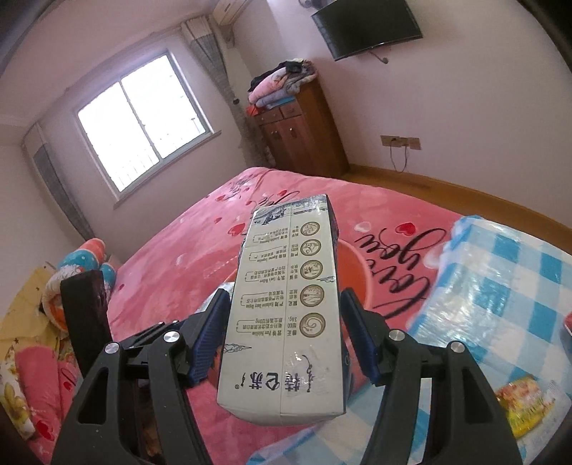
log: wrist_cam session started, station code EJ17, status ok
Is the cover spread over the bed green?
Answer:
No, the bed cover is pink with a dark and red pattern.
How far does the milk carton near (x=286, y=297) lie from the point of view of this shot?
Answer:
The milk carton near (x=286, y=297) sits 3.9in from the camera.
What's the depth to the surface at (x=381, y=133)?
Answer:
The estimated depth of the surface at (x=381, y=133) from the camera is 58.2in.
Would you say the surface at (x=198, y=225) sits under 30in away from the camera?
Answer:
No
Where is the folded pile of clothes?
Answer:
The pile of clothes is on top of the wooden cabinet in the corner.
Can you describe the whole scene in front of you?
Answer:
You are in a pale-walled room with a bright window, a wooden cabinet in the corner and a dark screen mounted high on the wall. A bed with a pink patterned cover fills the middle, and a blue-and-white checked cloth lies on the right. Black gripper jaws are in the foreground, with a tall pale box printed with spirals between them.
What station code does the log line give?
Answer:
Station code EJ17.
